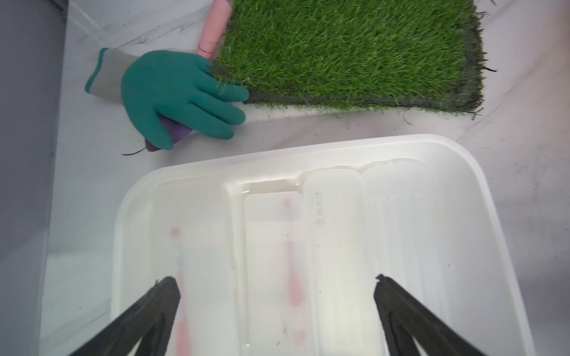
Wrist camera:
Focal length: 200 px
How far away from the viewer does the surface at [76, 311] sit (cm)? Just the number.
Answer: 24.3
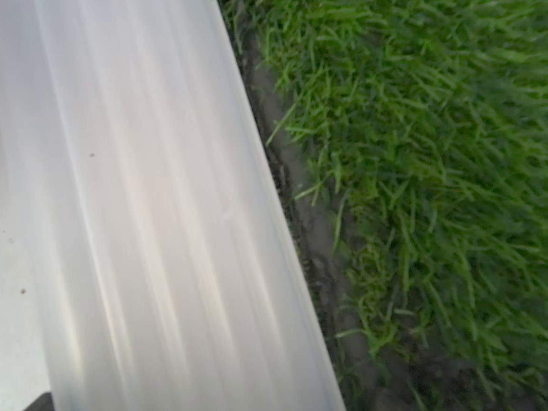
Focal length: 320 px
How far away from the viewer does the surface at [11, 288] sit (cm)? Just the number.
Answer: 8.7
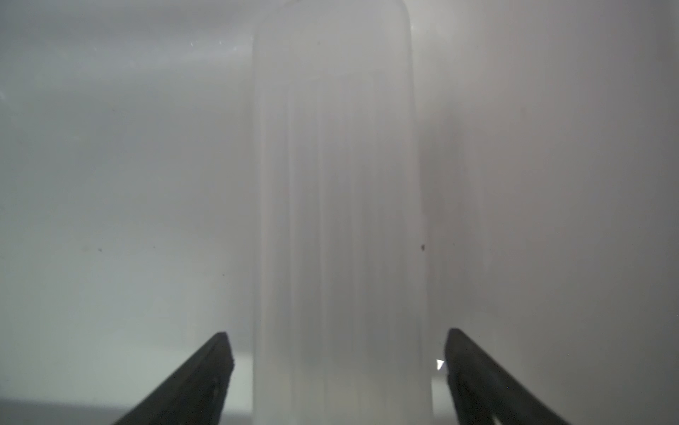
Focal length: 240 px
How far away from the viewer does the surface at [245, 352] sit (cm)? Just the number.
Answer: 12.9
